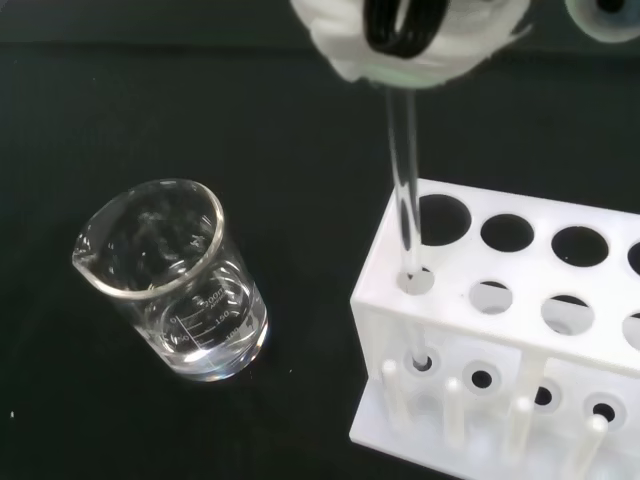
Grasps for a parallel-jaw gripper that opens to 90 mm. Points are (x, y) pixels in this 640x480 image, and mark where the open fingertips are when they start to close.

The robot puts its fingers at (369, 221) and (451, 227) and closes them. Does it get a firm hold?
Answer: Yes

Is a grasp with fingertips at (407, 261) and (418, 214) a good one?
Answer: No

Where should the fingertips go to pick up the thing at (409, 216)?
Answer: [[371, 229], [446, 227]]

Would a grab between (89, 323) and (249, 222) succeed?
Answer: Yes

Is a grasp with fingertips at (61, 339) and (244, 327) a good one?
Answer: No

